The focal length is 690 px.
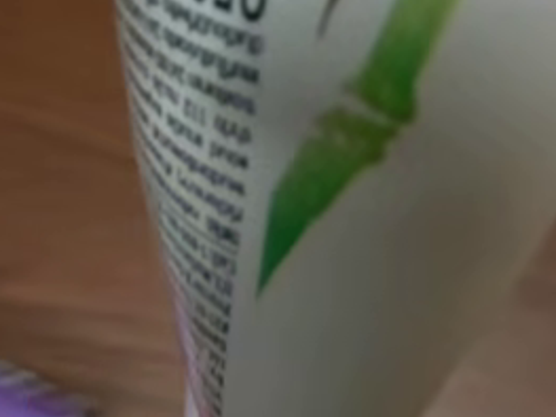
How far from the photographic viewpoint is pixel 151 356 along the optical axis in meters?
0.37

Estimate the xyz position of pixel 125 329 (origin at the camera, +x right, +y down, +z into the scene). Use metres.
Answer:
(-0.083, 0.066, 0.377)

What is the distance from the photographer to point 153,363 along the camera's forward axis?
0.37m

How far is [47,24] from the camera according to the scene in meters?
0.46

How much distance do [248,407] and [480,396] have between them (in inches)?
12.78

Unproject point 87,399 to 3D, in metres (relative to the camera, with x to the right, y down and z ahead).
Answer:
(-0.100, 0.100, 0.364)

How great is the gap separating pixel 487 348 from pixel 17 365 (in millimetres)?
253

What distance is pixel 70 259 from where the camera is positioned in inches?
15.48

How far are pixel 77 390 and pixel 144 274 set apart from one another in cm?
7.1

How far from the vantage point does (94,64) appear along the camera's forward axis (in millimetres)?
443

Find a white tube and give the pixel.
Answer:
(421, 70)

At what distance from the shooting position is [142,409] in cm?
36.1

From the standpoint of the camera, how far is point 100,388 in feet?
1.20

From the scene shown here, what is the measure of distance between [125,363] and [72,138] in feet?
0.47

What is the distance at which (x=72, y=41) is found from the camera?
1.476 ft
